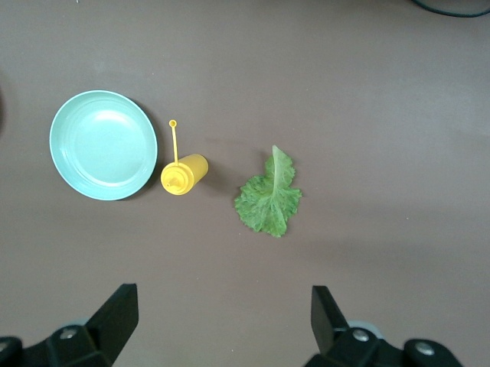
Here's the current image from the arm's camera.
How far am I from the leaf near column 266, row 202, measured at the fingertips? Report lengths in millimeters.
389
